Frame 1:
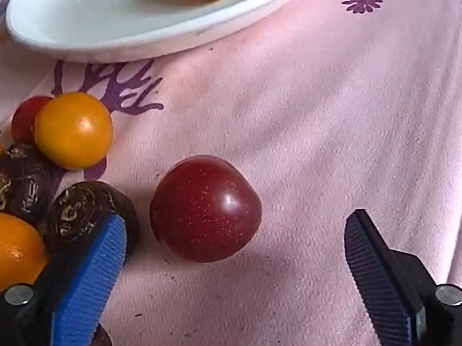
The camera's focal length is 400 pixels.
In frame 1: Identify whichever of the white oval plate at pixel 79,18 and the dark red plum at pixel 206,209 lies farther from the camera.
the white oval plate
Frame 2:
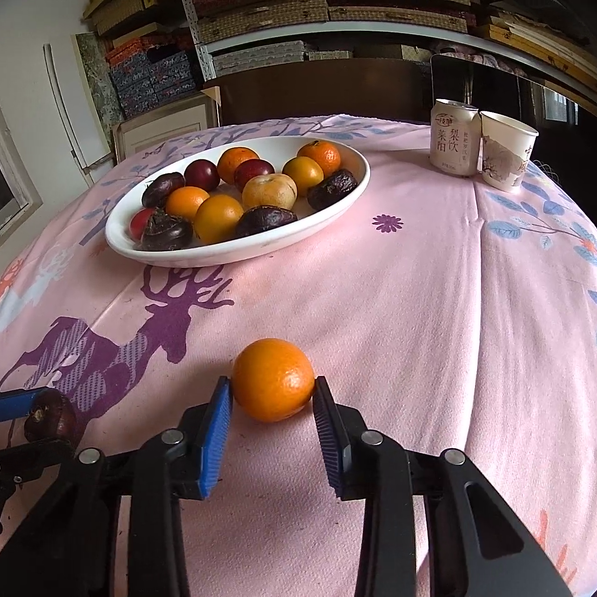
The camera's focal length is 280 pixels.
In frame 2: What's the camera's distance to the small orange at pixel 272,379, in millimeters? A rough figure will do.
107 mm
